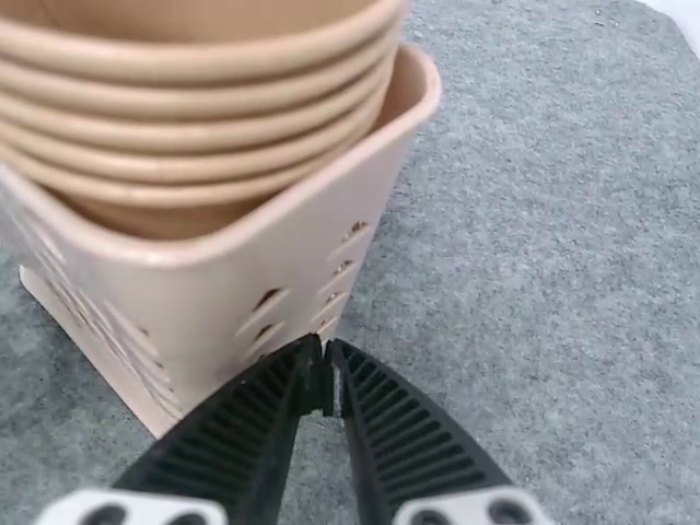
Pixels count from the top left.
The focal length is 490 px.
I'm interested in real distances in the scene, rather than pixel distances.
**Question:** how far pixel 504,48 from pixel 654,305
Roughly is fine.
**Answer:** 25cm

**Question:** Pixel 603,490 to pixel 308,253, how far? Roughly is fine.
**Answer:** 20cm

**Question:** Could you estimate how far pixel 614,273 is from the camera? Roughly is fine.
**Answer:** 30cm

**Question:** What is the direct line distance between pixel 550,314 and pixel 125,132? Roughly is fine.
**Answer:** 25cm

